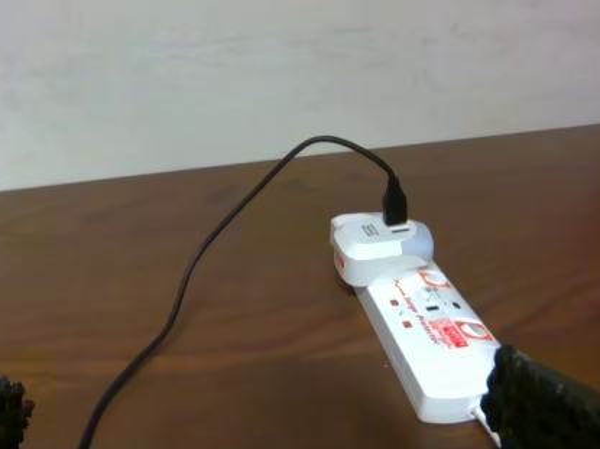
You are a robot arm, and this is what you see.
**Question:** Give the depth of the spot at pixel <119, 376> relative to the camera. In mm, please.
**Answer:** About 308 millimeters.

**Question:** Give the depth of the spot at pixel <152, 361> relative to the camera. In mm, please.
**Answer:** About 320 millimeters.

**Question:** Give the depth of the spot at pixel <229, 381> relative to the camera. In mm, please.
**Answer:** About 306 millimeters.

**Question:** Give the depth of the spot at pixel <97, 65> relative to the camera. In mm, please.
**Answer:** About 525 millimeters.

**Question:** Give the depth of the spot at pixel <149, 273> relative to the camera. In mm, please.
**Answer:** About 410 millimeters.

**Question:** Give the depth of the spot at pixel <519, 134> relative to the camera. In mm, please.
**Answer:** About 674 millimeters.

